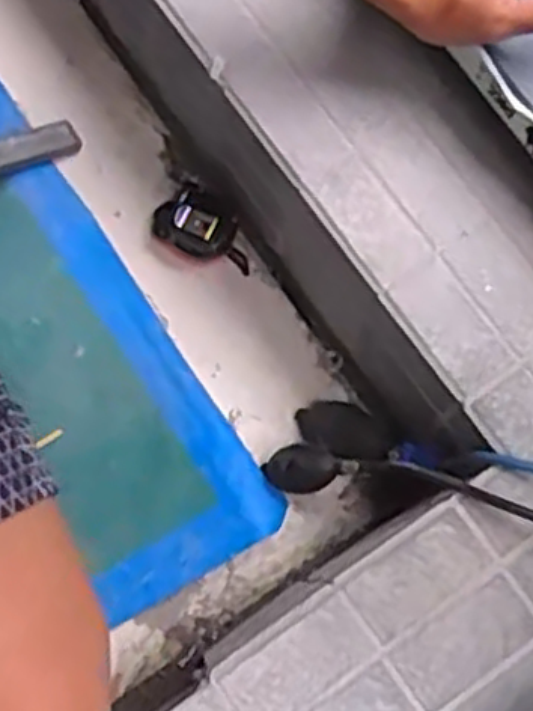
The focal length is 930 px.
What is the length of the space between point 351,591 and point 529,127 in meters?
0.34

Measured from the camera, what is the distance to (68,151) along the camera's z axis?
841 millimetres

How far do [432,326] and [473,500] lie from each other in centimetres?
12.4

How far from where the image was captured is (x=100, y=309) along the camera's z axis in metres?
0.81

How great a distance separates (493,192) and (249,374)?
255mm

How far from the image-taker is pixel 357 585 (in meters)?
0.62

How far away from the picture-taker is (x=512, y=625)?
2.018 ft

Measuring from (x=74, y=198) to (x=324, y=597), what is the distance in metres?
0.42

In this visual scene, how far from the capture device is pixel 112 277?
0.82 meters

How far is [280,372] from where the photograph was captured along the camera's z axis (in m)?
0.81

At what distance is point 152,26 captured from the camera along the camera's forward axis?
75.7 cm

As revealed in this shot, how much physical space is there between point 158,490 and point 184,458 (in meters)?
0.04

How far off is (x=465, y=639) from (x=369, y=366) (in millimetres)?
242

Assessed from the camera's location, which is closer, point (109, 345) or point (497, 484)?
point (497, 484)

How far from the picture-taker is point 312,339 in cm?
82.0

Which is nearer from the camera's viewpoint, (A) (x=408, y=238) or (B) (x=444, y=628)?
(B) (x=444, y=628)

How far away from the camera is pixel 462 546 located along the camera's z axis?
626 mm

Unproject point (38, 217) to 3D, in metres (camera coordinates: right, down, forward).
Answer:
(-0.201, -0.122, 0.816)

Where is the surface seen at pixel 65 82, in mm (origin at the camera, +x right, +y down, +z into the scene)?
(-188, -255, 867)

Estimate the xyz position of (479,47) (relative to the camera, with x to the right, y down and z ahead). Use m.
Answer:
(0.145, -0.211, 0.650)

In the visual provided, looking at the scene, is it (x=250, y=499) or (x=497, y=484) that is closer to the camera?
(x=497, y=484)

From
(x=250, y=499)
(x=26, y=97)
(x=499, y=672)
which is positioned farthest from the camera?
(x=26, y=97)

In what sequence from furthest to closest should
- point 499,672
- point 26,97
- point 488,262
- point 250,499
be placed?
point 26,97 → point 250,499 → point 488,262 → point 499,672
